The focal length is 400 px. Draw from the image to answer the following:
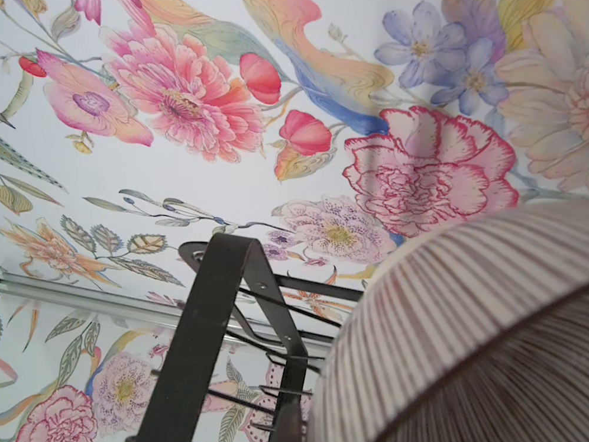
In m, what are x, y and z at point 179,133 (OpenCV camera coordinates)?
(-0.093, -0.068, 0.325)

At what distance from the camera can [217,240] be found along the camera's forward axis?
160 millimetres

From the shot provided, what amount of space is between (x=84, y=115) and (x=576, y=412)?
0.364 m

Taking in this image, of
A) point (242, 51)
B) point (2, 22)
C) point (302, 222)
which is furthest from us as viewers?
point (302, 222)

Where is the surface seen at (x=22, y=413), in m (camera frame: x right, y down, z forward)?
(-0.473, 0.313, 0.731)

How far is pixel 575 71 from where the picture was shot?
19.4 cm

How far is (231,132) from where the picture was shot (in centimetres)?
30.9

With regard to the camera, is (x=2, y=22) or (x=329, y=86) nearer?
(x=329, y=86)

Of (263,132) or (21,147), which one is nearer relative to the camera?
(263,132)

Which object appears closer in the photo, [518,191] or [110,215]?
[518,191]

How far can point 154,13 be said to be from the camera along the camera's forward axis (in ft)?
0.768

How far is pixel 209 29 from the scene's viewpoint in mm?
234

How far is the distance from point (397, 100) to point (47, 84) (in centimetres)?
26.9

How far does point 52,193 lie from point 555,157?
50.8 centimetres

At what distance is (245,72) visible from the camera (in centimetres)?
25.6

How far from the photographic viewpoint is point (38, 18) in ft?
0.851

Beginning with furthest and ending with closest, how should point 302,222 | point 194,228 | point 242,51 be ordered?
point 194,228, point 302,222, point 242,51

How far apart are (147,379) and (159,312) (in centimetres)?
10.9

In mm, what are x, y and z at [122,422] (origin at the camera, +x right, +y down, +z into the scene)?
(-290, 319, 704)

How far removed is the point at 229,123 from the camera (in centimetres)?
30.1

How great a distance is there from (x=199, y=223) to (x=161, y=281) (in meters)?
0.247

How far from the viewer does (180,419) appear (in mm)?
129

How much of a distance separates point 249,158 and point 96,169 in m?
0.179
